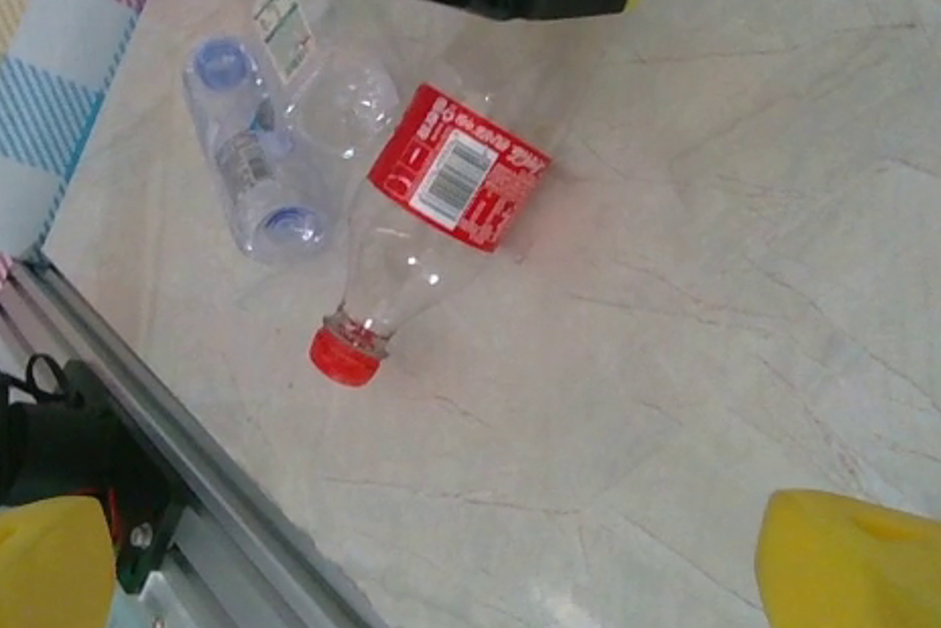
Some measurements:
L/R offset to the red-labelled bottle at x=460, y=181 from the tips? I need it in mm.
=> Right: 13 mm
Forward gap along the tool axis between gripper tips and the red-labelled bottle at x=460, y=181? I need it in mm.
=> 212 mm
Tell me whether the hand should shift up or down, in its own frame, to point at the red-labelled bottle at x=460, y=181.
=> Down
